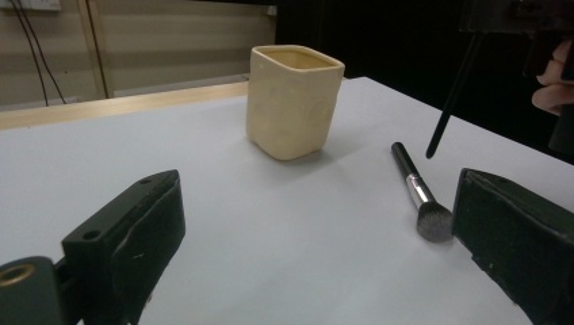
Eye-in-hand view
Report the longest visible dimension of the beige cup at pixel (295,77). Roughly is fine. Don't use digits. Answer: thirteen centimetres
the beige cup at pixel (295,77), width
Roughly is fine. Don't use digits. Answer: ten centimetres
Which sits in front relative to the camera, the brush handle at pixel (401,156) or the beige cup at pixel (295,77)? Answer: the beige cup
